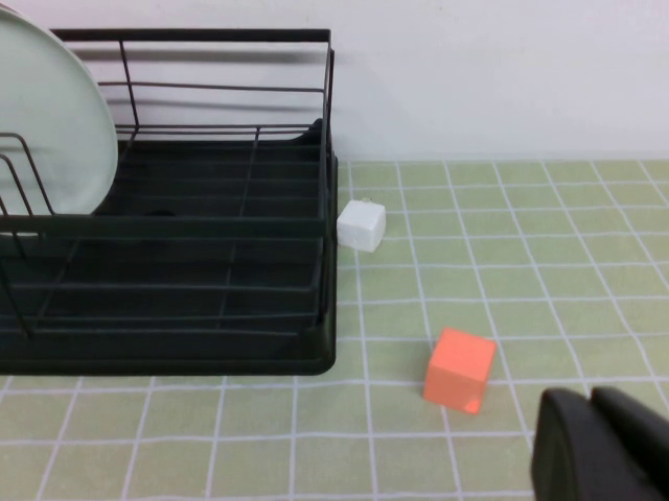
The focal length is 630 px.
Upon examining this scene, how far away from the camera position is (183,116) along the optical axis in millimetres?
673

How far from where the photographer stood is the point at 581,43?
2.057ft

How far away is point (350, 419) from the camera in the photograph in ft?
1.411

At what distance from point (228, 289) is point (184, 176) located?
0.205 meters

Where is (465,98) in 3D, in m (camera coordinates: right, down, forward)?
(0.139, -0.173, 0.663)

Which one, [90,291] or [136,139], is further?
[136,139]

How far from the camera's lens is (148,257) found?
1.713 ft

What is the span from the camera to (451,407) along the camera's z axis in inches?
17.26

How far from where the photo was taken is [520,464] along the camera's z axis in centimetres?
40.9

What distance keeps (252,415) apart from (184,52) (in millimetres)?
381

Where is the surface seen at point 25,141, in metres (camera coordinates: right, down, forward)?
(-0.252, -0.101, 0.526)

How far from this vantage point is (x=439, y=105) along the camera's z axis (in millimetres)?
668

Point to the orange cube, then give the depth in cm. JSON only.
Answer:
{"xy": [460, 370], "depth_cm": 41.9}

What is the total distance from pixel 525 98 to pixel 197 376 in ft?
1.458

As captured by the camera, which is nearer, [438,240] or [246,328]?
[246,328]

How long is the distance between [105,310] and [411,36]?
38.4 centimetres

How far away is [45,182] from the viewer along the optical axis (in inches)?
21.17
